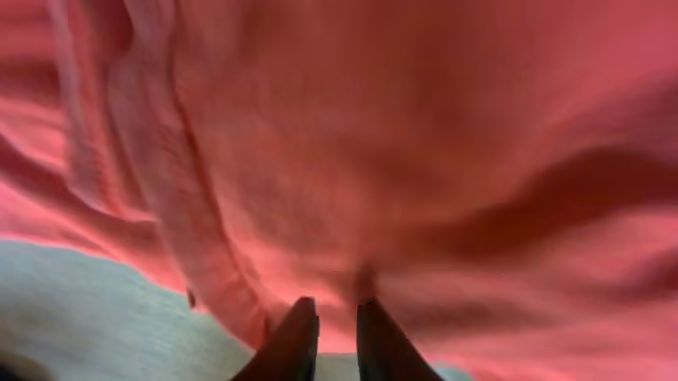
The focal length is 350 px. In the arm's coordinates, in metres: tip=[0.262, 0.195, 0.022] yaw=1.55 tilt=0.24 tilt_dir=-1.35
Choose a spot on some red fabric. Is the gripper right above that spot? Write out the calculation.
Red fabric: at (424, 139)
Spot straight below the gripper: (342, 291)
Gap right in the picture ≈ 0.018 m
Gap up in the picture ≈ 0.051 m
Picture right, in the arm's axes = (cos(yaw), sin(yaw)) = (cos(1.55), sin(1.55)) = (0.021, 1.000)
Picture up, in the arm's axes = (-sin(yaw), cos(yaw)) = (-1.000, 0.021)
Move = gap right × picture right + gap up × picture up = 0.018 × (0.021, 1.000) + 0.051 × (-1.000, 0.021) = (-0.051, 0.019) m
New position = tip + move = (0.262, 0.195) + (-0.051, 0.019) = (0.211, 0.214) m
Length of the move = √((-0.051)² + 0.019²) = 0.054 m
Lined up (within 0.02 m)? 0.054 ≥ 0.02, so no
